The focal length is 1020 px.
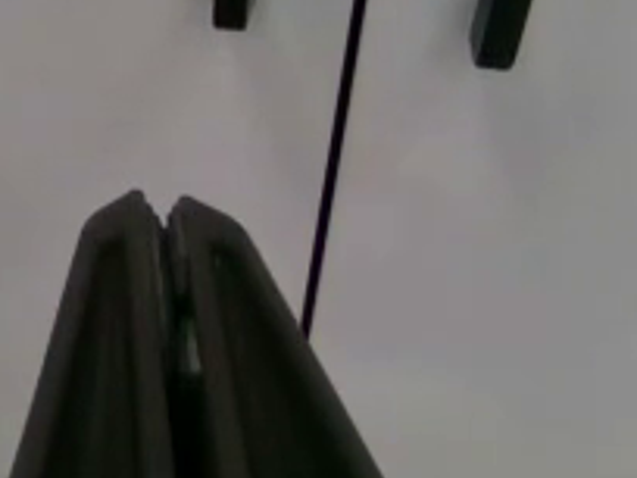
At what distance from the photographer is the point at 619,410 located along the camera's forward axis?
1.460ft

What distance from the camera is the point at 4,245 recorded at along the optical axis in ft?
1.33

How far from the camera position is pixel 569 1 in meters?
0.34

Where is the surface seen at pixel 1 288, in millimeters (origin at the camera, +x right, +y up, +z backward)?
(-136, -22, -421)

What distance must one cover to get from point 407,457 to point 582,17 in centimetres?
21.2

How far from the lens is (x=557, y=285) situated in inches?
16.10

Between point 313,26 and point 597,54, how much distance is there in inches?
3.54

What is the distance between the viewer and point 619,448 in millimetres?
457

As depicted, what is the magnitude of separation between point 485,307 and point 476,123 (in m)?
0.08

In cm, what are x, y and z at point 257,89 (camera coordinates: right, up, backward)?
(-2.3, 5.2, -36.1)

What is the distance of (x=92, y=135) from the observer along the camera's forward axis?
1.227ft

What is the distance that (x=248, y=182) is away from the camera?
1.260 ft

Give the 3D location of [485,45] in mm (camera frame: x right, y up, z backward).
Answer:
(48, 59, -330)

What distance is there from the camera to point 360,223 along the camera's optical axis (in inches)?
15.57

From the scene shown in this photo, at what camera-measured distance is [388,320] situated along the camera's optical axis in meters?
0.42
